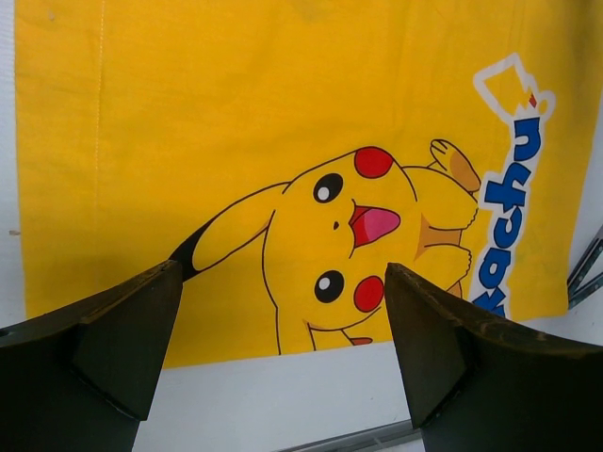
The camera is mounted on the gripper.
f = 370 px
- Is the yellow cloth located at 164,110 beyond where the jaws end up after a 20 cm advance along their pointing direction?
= No
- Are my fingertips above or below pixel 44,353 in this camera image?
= Above
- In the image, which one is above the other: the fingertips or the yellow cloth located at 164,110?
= The yellow cloth located at 164,110
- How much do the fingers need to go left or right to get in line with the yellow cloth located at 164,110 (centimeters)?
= left: 8.2
